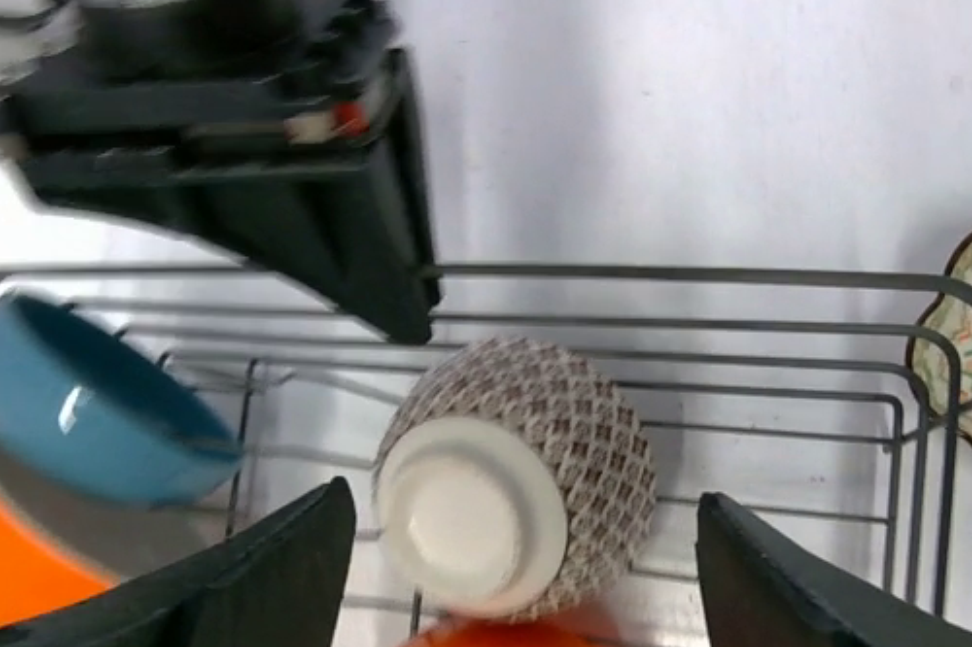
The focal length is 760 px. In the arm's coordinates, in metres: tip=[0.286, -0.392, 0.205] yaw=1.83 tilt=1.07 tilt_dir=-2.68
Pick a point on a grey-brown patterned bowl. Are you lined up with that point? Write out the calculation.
Grey-brown patterned bowl: pixel (514, 440)
Where the gripper would land if lowered straight down: (694, 523)
Gap right in the picture ≈ -0.045 m
Gap up in the picture ≈ 0.026 m
Picture right, in the arm's axes = (cos(yaw), sin(yaw)) = (cos(1.83), sin(1.83)) = (-0.256, 0.967)
Picture up, in the arm's axes = (-sin(yaw), cos(yaw)) = (-0.967, -0.256)
Move = gap right * picture right + gap up * picture up = -0.045 * (-0.256, 0.967) + 0.026 * (-0.967, -0.256) = (-0.014, -0.050) m
New position = tip + move = (0.286, -0.392) + (-0.014, -0.050) = (0.272, -0.442) m
Distance to move = sqrt((-0.014)^2 + (-0.050)^2) = 0.052 m
Lined up (within 0.02 m)? 0.052 >= 0.02, so no
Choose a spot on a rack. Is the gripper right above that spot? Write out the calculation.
Rack: pixel (799, 416)
Where the gripper would land if lowered straight down: (694, 523)
Gap right in the picture ≈ 0.044 m
Gap up in the picture ≈ 0.044 m
Picture right, in the arm's axes = (cos(yaw), sin(yaw)) = (cos(1.83), sin(1.83)) = (-0.256, 0.967)
Picture up, in the arm's axes = (-sin(yaw), cos(yaw)) = (-0.967, -0.256)
Move = gap right * picture right + gap up * picture up = 0.044 * (-0.256, 0.967) + 0.044 * (-0.967, -0.256) = (-0.054, 0.031) m
New position = tip + move = (0.286, -0.392) + (-0.054, 0.031) = (0.232, -0.361) m
Distance to move = sqrt((-0.054)^2 + 0.031^2) = 0.062 m
Lined up (within 0.02 m)? 0.062 >= 0.02, so no
